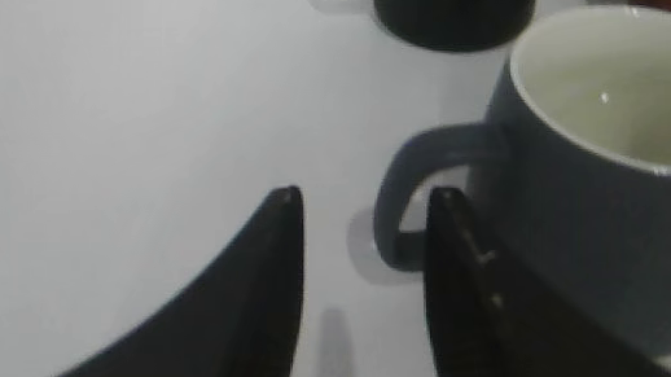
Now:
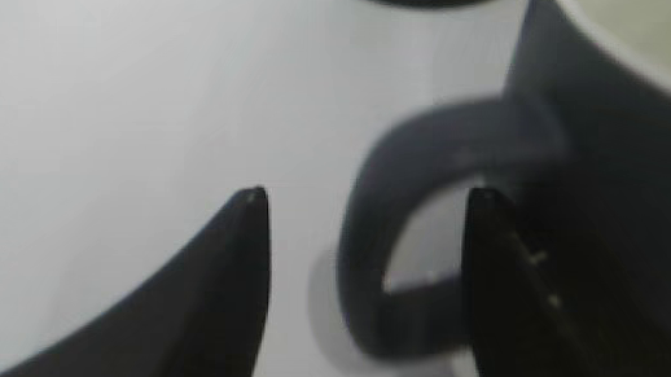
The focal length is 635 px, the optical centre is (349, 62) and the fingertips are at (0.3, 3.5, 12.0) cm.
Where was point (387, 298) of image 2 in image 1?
[402, 234]
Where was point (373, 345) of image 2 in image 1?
[393, 263]
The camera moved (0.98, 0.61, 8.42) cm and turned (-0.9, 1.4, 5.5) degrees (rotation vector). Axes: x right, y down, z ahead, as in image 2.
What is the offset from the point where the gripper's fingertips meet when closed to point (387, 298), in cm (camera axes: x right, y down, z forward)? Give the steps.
Match in image 1: (402, 234)
Lens distortion: small
Without the rotation = (402, 234) rotated by (0.9, -1.4, -5.5) degrees = (402, 218)
Disparity in y = 218 - 298 = -80 px
Pixels from centre = 218 - 62 = 156 px
Depth = (focal length * move down - pixels from centre * move ahead) / disparity = (635 * 0.61 - 156 * 8.42) / (-80) = (387.35 - 1313.52) / (-80) = -926.17 / (-80) = 11.6 cm
Right of the camera = (x - centre x) * depth / focal length = (387 - 349) * 11.6 / 635 = 0.7 cm
Down from the camera = (y - centre y) * depth / focal length = (298 - 62) * 11.6 / 635 = 4.3 cm
Offset = (right, down, depth) - fingertips = (0.7, 4.3, 11.6) - (0.3, 3.5, 12.0) = (0.4, 0.8, -0.4) cm
Between the fingers? yes
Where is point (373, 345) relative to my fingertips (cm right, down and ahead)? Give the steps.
Match in image 1: (393, 263)
Lens distortion: small
Without the rotation = (393, 263) rotated by (0.9, -1.4, -5.5) degrees = (396, 247)
Disparity in y = 247 - 345 = -98 px
Pixels from centre = 247 - 62 = 185 px
Depth = (focal length * move down - pixels from centre * move ahead) / disparity = (635 * 0.61 - 185 * 8.42) / (-98) = (387.35 - 1557.7) / (-98) = -1170.35 / (-98) = 11.9 cm
Right of the camera = (x - centre x) * depth / focal length = (373 - 349) * 11.9 / 635 = 0.4 cm
Down from the camera = (y - centre y) * depth / focal length = (345 - 62) * 11.9 / 635 = 5.3 cm
Offset = (right, down, depth) - fingertips = (0.4, 5.3, 11.9) - (0.3, 3.5, 12.0) = (0.1, 1.8, -0.1) cm
Between the fingers? maybe
